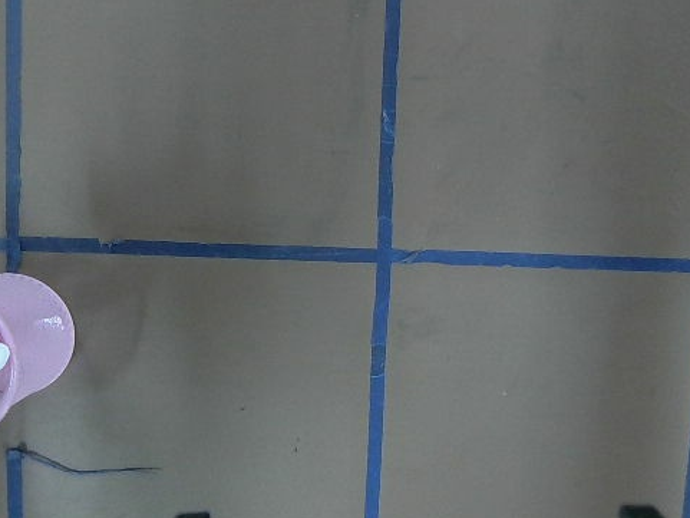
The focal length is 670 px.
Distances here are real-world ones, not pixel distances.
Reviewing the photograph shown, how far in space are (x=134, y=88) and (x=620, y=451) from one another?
16.70 inches

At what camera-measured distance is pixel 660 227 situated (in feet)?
1.53

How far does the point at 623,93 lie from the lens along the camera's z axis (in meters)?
0.46

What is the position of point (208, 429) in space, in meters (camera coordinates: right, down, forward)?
(-0.095, 0.119, 0.463)

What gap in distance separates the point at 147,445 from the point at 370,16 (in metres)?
0.33

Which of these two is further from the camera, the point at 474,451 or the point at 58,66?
the point at 474,451

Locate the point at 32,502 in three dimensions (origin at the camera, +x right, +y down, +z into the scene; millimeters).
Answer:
(-217, 169, 461)

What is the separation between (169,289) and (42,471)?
0.510ft

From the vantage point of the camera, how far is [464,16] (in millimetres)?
451

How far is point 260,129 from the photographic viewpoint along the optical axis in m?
0.45

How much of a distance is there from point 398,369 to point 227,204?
16.4cm

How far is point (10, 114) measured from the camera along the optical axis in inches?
17.40

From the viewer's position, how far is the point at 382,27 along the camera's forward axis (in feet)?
1.47

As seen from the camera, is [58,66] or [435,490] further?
[435,490]

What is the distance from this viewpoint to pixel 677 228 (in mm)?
469

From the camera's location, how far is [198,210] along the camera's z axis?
1.484 ft

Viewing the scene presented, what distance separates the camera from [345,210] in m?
0.46

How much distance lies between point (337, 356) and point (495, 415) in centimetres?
12.2

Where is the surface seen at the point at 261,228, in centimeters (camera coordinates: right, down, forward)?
(-5.6, -2.0, 45.5)

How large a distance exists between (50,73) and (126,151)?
68 millimetres
